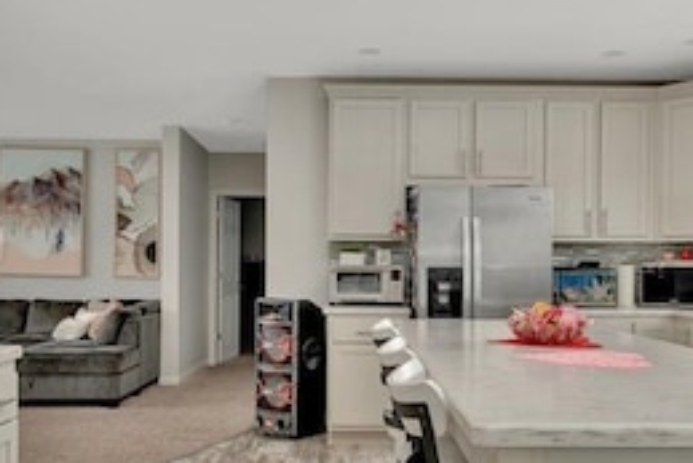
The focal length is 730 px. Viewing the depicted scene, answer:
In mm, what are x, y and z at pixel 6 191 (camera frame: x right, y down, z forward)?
(-3671, -412, 7974)

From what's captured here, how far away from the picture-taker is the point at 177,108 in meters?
6.68

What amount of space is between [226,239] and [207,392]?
8.81ft

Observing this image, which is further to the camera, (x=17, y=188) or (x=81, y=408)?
(x=17, y=188)

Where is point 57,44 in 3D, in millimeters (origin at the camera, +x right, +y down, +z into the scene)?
(-1880, -1207, 4856)

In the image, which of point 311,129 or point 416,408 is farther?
point 311,129

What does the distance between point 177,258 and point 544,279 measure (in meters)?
4.10

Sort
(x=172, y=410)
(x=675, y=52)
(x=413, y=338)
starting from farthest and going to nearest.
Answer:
(x=172, y=410), (x=675, y=52), (x=413, y=338)

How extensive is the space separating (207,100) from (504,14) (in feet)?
9.91

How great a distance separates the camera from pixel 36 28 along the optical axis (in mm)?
4540

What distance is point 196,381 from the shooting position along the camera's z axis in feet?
24.9

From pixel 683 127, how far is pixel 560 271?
1.33m

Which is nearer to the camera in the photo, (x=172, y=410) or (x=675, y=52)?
(x=675, y=52)

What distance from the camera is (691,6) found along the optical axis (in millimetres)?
4051

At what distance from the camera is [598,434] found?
1.13 m

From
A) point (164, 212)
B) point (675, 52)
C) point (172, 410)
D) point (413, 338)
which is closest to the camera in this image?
point (413, 338)

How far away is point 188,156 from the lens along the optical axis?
7986mm

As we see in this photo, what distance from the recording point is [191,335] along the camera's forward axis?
26.4 ft

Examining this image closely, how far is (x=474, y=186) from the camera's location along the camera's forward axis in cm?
515

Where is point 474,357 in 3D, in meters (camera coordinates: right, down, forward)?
(0.38, 0.37, 2.10)

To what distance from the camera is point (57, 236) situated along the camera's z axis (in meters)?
7.92

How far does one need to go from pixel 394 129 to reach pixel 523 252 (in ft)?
4.16

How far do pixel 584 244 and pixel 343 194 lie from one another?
1.89 metres
